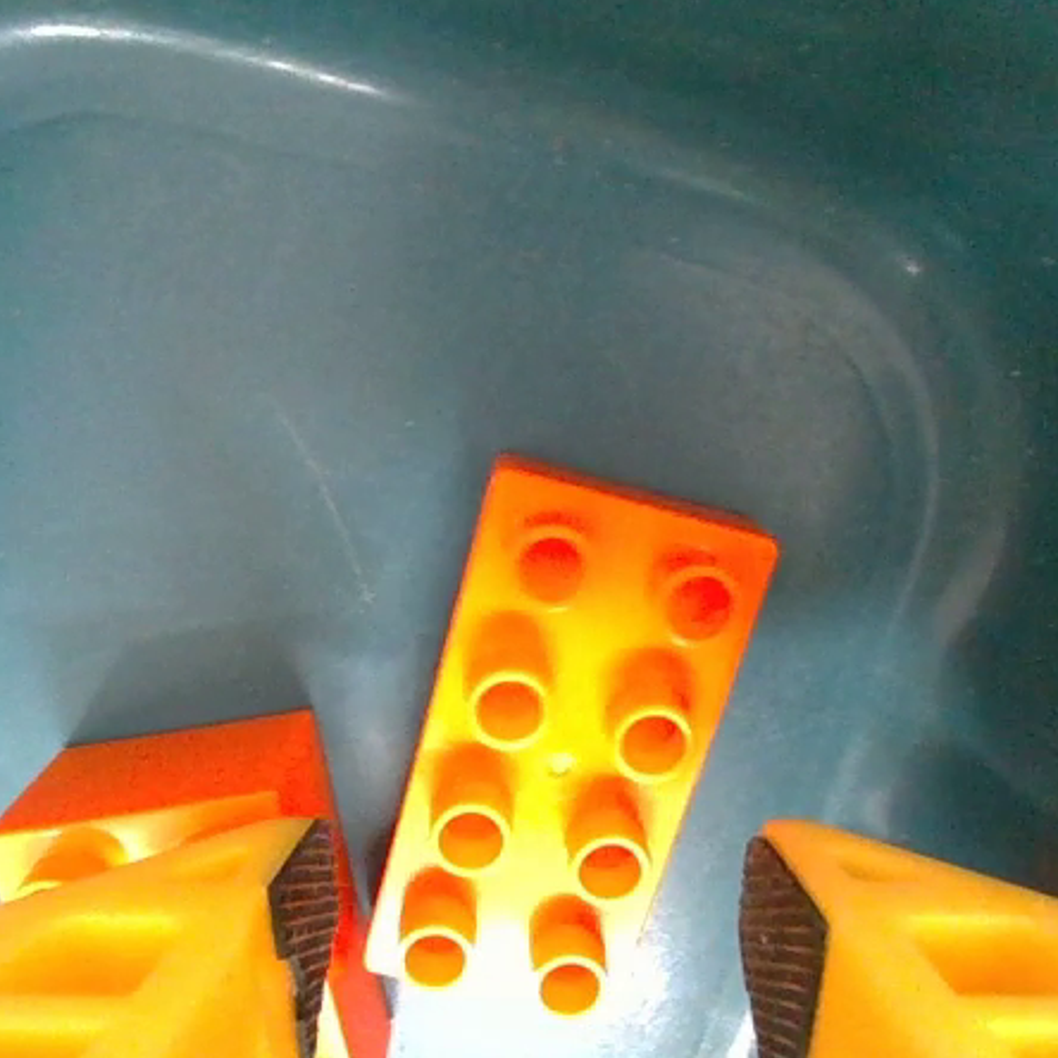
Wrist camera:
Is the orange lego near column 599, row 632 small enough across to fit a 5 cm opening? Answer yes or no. yes
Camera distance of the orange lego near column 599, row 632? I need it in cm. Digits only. 10.3
